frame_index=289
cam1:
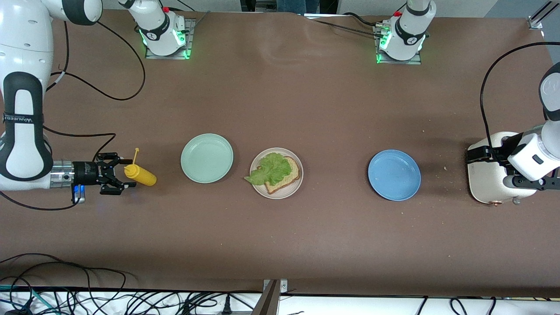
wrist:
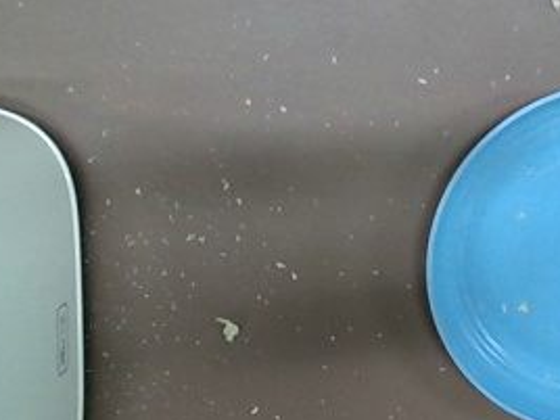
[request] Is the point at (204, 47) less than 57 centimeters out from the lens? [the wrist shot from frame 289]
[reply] yes
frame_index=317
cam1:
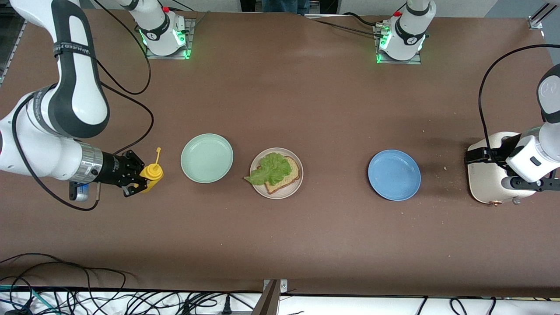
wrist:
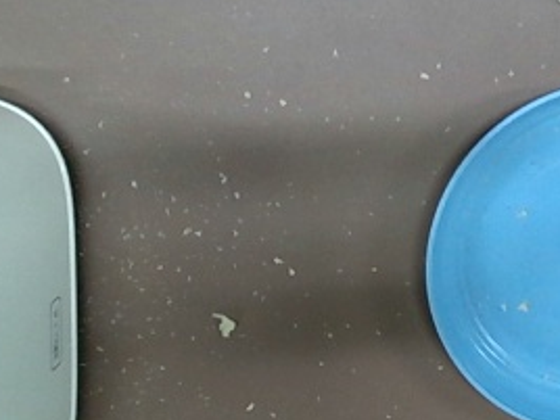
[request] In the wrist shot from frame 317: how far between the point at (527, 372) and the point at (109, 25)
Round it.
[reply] 29 centimeters or so.
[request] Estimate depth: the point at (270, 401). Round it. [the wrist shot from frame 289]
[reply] Around 48 centimeters.
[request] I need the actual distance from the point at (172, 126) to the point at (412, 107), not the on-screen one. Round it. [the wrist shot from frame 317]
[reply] Looks like 13 centimeters.
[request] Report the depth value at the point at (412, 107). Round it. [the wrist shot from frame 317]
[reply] It's about 43 centimeters away.
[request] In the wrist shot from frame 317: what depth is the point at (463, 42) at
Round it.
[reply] I'd say 42 centimeters.
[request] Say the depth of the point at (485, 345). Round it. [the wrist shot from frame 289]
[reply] 45 centimeters from the camera.
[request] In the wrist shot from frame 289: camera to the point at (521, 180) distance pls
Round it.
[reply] Approximately 43 centimeters.
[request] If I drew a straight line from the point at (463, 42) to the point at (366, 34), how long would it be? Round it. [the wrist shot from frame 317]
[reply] I get 5 centimeters.
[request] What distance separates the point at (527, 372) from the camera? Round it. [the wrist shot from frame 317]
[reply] About 44 centimeters.
